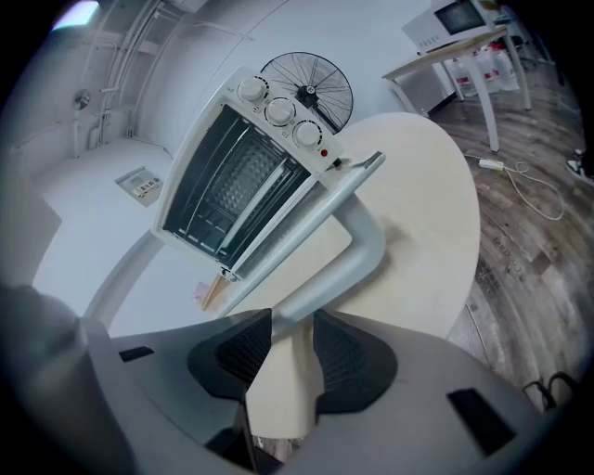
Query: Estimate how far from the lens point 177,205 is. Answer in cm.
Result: 27.3
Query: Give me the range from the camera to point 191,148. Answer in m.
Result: 0.201
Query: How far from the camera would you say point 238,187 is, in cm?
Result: 47.1
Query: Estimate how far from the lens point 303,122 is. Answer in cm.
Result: 19.9
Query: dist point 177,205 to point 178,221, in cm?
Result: 4.9
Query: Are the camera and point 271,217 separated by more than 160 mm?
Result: yes
